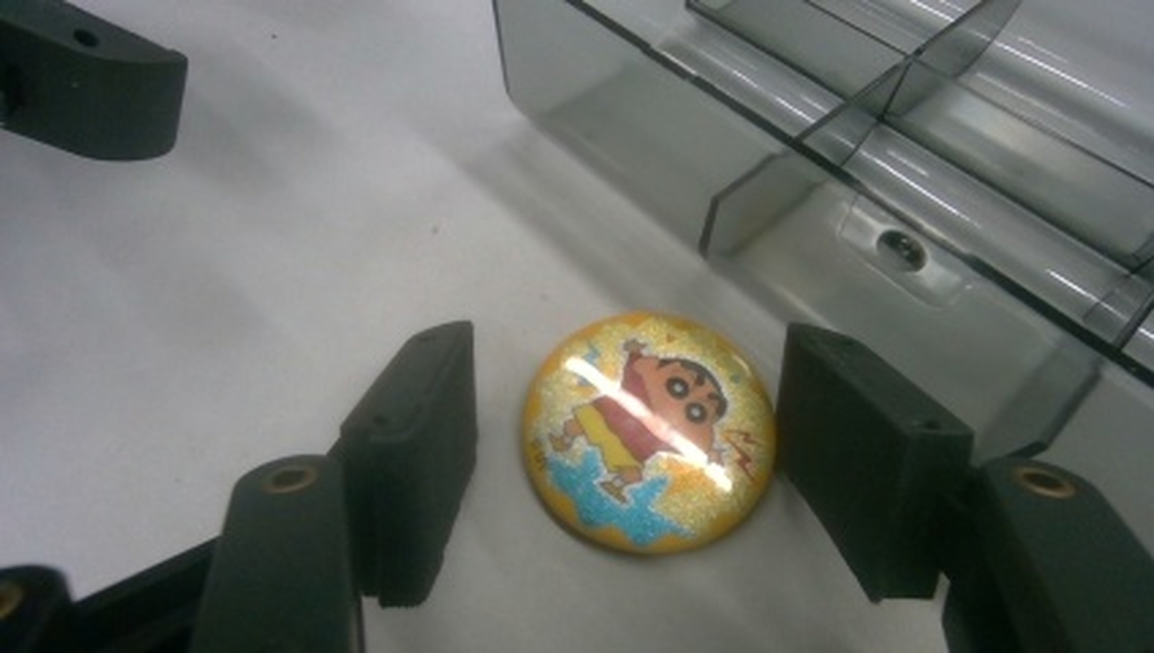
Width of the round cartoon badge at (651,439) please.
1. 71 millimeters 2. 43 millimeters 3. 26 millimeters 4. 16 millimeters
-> 2
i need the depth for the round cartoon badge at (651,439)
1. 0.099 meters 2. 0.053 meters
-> 1
